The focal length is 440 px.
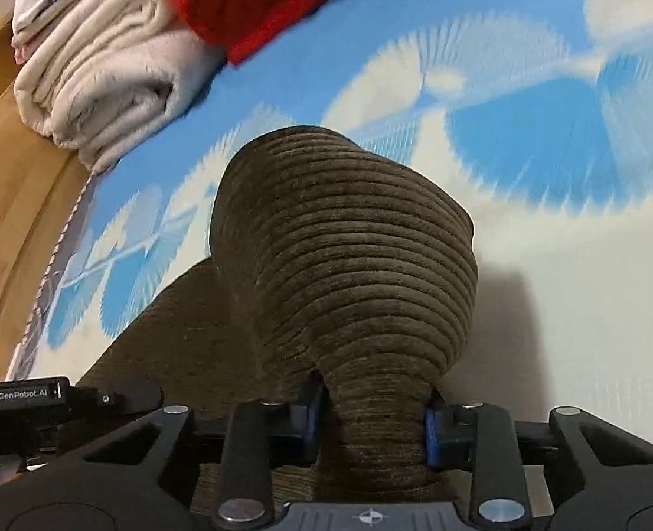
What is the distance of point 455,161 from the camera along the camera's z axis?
0.34 meters

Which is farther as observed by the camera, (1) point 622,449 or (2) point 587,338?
(2) point 587,338

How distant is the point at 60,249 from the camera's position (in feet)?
3.35

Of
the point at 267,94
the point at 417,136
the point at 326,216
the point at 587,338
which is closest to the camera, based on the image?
the point at 326,216

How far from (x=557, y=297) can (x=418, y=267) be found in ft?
0.48

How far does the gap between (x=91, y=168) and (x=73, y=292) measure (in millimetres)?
494

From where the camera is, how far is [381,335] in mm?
120

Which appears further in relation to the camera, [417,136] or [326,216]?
[417,136]

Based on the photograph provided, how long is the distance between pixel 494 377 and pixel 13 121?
1.34 meters

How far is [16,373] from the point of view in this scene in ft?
2.67

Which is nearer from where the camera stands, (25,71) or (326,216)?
(326,216)

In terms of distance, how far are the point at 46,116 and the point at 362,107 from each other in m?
1.04

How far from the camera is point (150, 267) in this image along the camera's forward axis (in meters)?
0.60

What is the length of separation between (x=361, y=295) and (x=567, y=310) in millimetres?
157

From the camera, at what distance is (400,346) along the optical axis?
0.12 m

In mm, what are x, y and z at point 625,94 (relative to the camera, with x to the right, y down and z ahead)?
(220, -133, 260)

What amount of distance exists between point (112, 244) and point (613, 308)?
792 mm

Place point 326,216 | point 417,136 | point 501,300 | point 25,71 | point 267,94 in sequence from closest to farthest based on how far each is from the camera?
point 326,216, point 501,300, point 417,136, point 267,94, point 25,71

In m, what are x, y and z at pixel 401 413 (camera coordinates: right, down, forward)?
(0.020, 0.040, 0.115)

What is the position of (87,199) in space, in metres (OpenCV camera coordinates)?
(-0.652, -0.180, 1.071)

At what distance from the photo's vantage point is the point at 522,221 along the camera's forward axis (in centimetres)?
27.1

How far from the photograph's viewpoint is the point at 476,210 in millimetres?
300

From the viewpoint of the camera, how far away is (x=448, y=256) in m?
0.13
